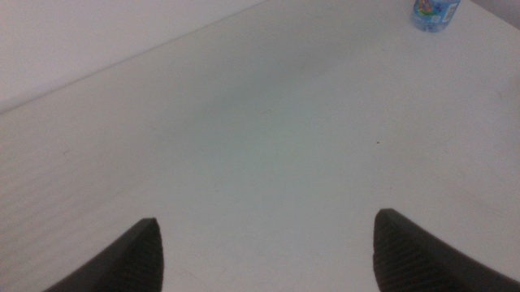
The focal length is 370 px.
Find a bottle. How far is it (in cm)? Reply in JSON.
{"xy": [434, 11], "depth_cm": 58.7}
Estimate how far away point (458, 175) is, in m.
0.466
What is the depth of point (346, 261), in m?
0.405
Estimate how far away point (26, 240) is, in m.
0.425
